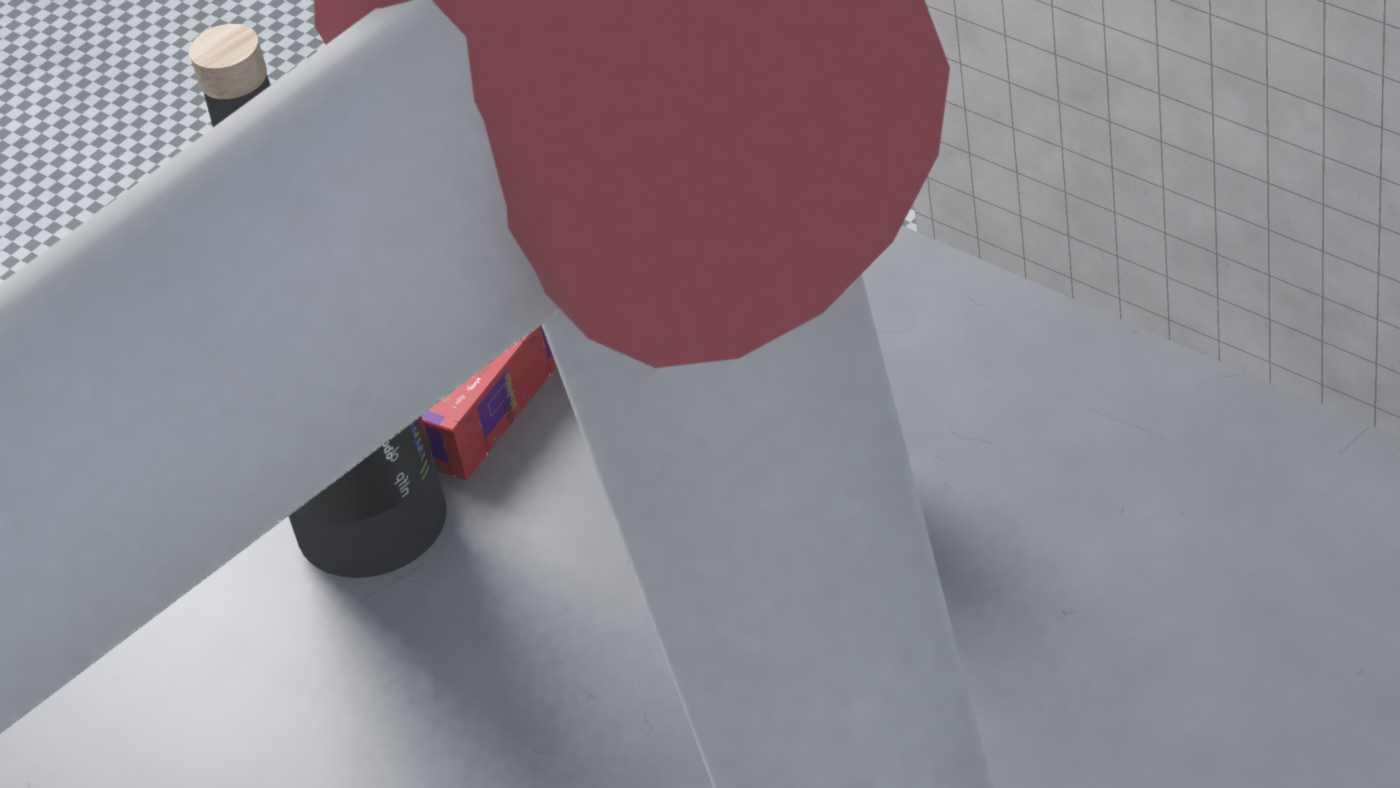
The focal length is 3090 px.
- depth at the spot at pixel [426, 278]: 632 mm
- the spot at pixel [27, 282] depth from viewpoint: 638 mm
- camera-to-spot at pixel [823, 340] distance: 708 mm
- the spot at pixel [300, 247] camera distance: 625 mm
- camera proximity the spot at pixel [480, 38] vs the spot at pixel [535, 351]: The spot at pixel [480, 38]
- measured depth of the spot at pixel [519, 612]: 1477 mm
